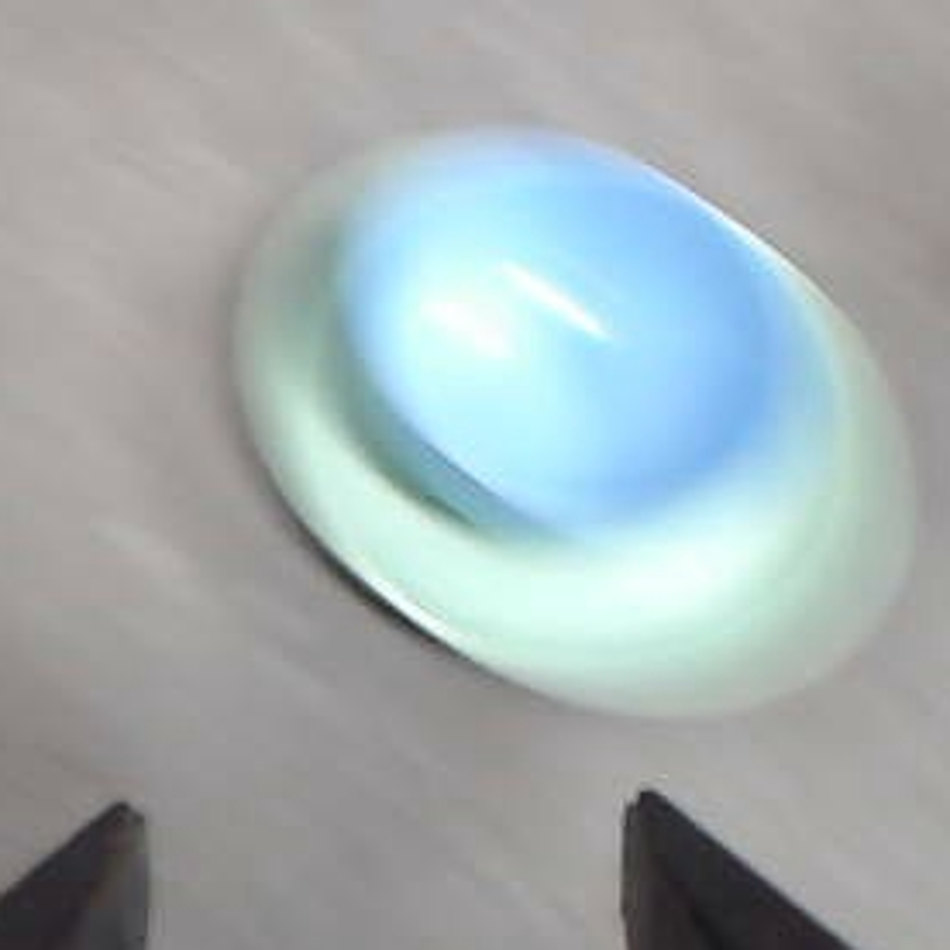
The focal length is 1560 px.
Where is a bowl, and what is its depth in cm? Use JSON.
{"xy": [569, 349], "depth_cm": 51.5}
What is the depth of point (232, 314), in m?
0.501
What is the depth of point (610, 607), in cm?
47.5
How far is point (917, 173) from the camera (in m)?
0.613
